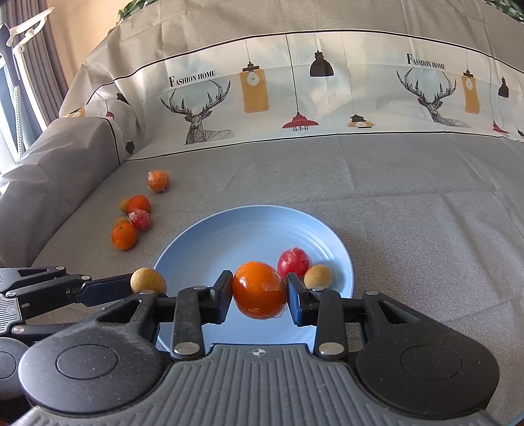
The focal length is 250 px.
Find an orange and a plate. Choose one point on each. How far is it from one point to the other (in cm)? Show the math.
Orange: pixel (259, 289), depth: about 12.6 cm
Plate: pixel (233, 237), depth: about 28.6 cm
Offset across the image: about 3.4 cm
Depth offset = 28.6 - 12.6 = 16.0 cm
Straight-line distance = sqrt(offset across the image^2 + depth offset^2) = sqrt(3.4^2 + 16.0^2) = 16.4 cm
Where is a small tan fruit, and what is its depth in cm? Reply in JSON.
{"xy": [144, 278], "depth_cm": 15.8}
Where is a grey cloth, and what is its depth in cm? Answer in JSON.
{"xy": [426, 213], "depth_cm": 26.3}
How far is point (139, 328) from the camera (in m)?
0.06
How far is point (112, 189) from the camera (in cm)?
44.2
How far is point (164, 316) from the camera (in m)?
0.09
